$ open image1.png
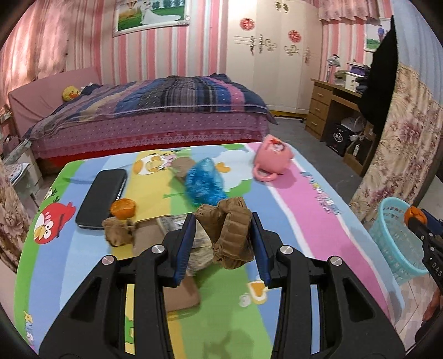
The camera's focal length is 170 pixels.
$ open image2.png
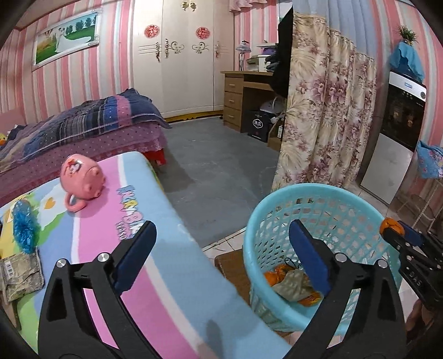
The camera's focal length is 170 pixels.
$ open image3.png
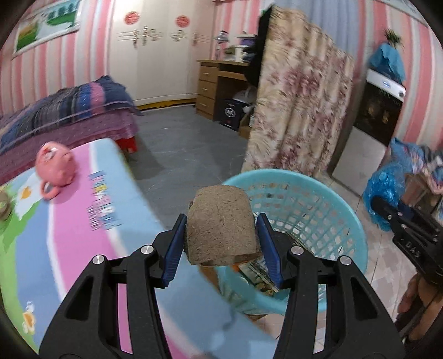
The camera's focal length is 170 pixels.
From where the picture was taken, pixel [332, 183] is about 120.9cm away.
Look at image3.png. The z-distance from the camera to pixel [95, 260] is 5.8cm.
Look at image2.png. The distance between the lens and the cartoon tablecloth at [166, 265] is 16.6cm.
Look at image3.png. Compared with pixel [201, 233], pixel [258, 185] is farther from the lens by 19.9cm.
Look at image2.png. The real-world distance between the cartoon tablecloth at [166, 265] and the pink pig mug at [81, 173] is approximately 20.3cm.
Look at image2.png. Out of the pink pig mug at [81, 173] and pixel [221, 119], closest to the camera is the pink pig mug at [81, 173].
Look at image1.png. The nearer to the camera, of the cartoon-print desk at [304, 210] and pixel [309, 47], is the cartoon-print desk at [304, 210].
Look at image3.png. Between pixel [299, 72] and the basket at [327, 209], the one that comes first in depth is the basket at [327, 209].
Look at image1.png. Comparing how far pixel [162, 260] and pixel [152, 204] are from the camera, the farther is pixel [152, 204].
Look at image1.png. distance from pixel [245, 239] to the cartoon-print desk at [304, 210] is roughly 23.3cm
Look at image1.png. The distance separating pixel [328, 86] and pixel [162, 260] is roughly 218.9cm.
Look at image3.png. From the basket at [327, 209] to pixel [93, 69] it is 309.8cm.
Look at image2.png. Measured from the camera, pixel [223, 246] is 74.0cm away.
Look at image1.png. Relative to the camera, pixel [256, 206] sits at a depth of 29.2cm.
